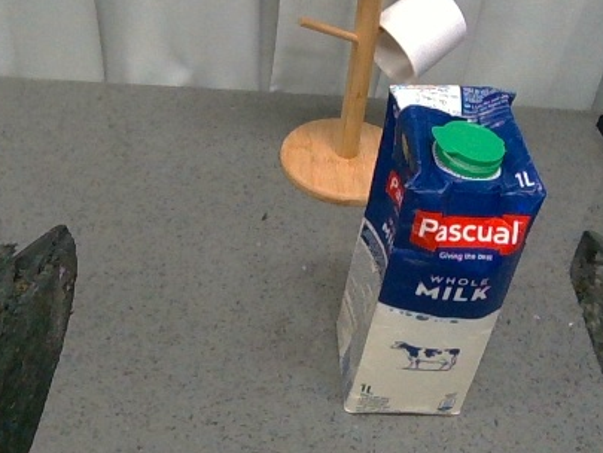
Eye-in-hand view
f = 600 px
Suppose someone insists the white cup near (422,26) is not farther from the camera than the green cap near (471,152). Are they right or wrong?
Wrong.

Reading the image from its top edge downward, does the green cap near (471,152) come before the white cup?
No.

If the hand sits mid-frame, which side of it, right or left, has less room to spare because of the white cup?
Right.

